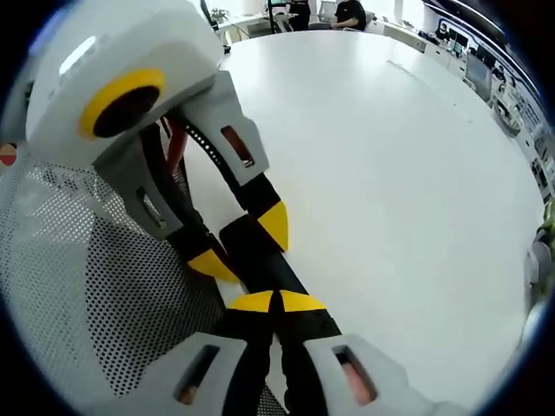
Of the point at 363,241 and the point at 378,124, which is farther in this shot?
the point at 378,124

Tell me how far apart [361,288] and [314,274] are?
0.04 meters

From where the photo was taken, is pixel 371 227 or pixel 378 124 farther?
pixel 378 124

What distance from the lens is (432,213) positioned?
0.15 m

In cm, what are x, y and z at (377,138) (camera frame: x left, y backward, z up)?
(-12.9, -19.9, 9.0)

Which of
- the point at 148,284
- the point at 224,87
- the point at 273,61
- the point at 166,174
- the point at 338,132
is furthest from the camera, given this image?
the point at 273,61

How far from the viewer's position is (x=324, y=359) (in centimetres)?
4.7

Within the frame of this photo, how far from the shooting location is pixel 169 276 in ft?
0.50

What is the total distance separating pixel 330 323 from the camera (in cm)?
7.4

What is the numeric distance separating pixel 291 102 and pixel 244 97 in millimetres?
84

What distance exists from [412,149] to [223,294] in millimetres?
281

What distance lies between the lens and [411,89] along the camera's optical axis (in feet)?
0.87

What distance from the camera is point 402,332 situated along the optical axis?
0.351ft

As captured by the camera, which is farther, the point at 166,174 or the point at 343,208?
the point at 343,208

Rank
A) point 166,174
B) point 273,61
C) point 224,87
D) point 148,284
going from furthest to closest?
1. point 273,61
2. point 148,284
3. point 166,174
4. point 224,87

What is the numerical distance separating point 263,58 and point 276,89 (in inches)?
8.19

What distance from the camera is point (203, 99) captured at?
7.3cm

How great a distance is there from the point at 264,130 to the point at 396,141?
17.7 centimetres

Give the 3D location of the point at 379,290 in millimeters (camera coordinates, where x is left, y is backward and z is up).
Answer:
(-88, -129, -71)

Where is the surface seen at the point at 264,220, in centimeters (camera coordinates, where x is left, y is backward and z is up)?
(0.9, -13.1, -0.9)

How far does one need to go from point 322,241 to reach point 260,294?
0.07 m

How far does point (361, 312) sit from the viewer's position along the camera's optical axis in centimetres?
12.4

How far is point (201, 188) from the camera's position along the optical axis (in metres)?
0.19
